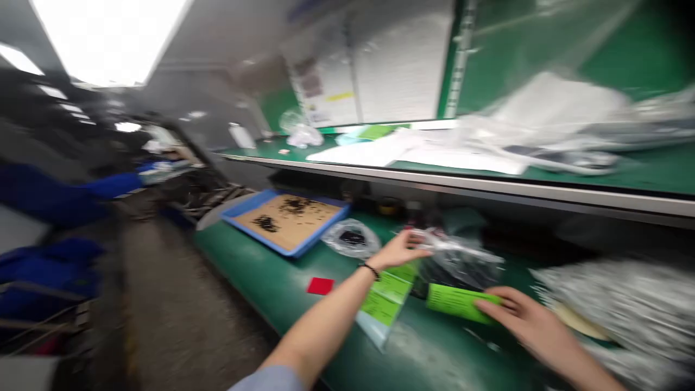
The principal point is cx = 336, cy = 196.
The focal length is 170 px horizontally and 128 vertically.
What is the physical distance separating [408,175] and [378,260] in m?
0.243

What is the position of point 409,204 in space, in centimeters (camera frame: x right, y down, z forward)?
(29.0, 4.0, 69.0)

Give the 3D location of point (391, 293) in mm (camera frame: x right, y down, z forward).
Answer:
(139, 331, 443)

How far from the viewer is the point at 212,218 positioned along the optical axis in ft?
4.106

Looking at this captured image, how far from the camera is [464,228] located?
0.534 meters

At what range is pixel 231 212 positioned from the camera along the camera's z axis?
877mm

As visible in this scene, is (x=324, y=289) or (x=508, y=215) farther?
(x=508, y=215)

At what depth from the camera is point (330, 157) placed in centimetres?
41.9

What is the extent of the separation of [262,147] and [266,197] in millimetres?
360

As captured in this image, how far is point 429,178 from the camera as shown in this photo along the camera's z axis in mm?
265

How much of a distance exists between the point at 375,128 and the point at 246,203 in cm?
81.2

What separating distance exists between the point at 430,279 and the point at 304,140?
63.1 centimetres

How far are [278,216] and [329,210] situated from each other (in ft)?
0.819

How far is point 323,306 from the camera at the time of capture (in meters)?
0.292

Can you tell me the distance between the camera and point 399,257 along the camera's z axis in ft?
1.213

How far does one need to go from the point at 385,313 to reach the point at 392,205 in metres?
0.471

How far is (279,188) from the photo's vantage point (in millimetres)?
951

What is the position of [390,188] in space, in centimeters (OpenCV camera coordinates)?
(23.4, -4.5, 75.5)

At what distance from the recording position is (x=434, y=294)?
0.302m
